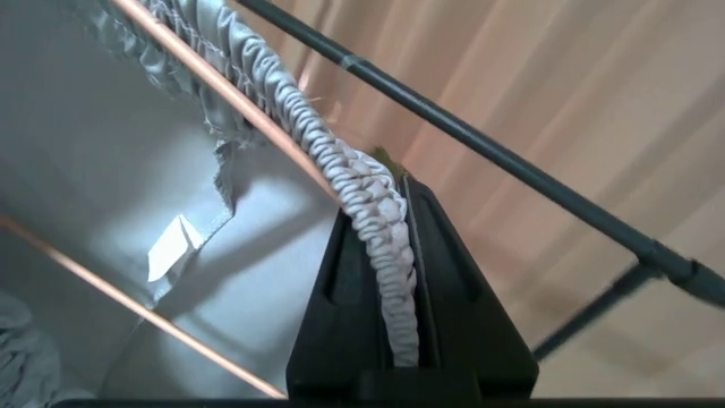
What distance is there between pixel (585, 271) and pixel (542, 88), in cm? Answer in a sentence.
distance from pixel (585, 271) to pixel (542, 88) is roughly 42.8 centimetres

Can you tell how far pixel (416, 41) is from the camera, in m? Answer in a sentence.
The distance from the camera to pixel (416, 41) is 0.696 metres.

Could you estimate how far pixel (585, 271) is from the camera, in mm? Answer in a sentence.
The camera is separated from pixel (585, 271) by 820 millimetres.

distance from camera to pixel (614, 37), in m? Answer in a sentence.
The distance between the lens and pixel (614, 37) is 0.597 metres.

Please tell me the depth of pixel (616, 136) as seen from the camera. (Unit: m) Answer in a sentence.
Pixel (616, 136) lies at roughly 0.664 metres from the camera.

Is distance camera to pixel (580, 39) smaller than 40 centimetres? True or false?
False.

